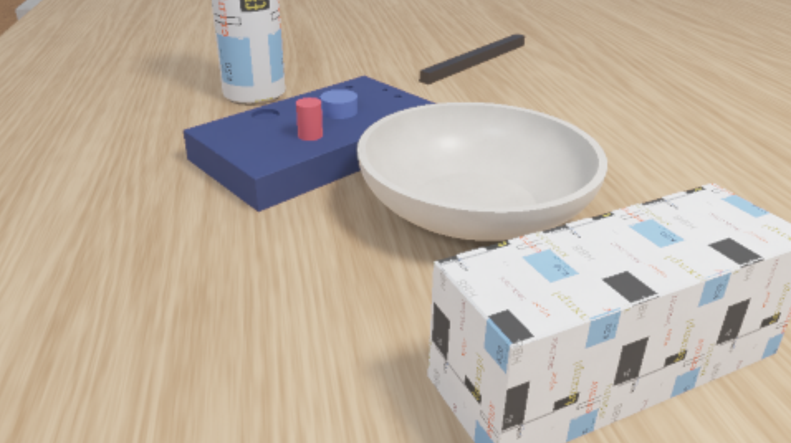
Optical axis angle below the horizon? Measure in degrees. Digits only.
33
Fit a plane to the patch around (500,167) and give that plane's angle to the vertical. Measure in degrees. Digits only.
60
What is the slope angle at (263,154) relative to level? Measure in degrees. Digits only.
0
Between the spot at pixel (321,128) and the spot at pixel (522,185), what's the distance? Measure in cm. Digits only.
13.3
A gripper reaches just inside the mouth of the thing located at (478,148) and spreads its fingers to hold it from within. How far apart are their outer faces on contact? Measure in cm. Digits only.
13.0
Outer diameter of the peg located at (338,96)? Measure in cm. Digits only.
2.6
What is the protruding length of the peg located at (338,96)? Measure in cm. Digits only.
1.2
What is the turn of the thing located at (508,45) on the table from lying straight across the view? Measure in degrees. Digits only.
48
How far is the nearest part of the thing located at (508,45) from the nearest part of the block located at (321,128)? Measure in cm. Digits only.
6.5
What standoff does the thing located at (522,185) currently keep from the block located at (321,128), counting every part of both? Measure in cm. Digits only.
1.4
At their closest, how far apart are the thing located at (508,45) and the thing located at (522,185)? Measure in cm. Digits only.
13.9
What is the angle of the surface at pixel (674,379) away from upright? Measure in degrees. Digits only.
0
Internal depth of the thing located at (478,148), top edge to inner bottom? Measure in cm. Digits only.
3.5
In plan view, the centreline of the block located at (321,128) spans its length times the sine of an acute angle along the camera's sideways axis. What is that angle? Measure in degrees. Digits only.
47
